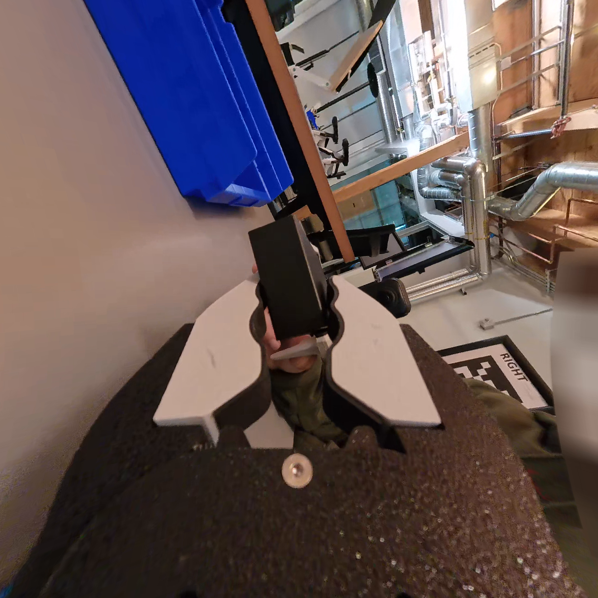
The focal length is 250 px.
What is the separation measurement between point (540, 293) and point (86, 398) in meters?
4.399

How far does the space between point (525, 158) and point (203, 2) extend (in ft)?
15.345

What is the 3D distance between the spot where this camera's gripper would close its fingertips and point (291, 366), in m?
0.139

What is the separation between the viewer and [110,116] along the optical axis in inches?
8.85

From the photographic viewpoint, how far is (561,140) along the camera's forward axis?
2859mm

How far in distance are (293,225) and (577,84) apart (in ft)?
13.858

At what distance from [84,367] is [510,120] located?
173.28 inches

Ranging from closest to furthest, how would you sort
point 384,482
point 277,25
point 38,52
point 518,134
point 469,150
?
point 384,482 → point 38,52 → point 277,25 → point 518,134 → point 469,150

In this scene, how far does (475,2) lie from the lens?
243.1cm

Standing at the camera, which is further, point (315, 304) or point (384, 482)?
point (315, 304)

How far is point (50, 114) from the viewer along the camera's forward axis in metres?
0.172

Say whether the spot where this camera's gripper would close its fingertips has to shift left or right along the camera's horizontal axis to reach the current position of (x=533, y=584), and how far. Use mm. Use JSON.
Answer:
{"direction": "right", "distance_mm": 35}

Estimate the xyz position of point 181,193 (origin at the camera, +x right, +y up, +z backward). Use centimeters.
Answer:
(-13.4, 12.0, -28.6)

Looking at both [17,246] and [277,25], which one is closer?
[17,246]

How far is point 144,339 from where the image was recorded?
182mm

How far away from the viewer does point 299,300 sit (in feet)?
0.366

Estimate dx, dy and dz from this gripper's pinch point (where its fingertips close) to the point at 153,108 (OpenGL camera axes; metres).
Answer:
(-0.150, 0.186, -0.116)

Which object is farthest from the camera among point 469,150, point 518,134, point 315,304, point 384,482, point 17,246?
point 469,150

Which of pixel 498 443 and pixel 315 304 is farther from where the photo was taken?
pixel 315 304

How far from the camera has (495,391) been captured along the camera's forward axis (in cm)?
40.5

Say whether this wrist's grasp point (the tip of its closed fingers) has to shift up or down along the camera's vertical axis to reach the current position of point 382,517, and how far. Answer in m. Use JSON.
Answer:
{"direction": "down", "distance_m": 0.048}

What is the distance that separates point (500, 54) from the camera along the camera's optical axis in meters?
2.937

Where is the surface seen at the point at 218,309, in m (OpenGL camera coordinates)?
(-0.032, -0.004, -0.100)

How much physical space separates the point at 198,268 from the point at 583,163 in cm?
313.6

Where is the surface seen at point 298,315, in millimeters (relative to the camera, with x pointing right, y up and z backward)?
(0, -7, -112)

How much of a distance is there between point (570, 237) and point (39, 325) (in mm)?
3889

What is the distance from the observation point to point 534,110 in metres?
3.003
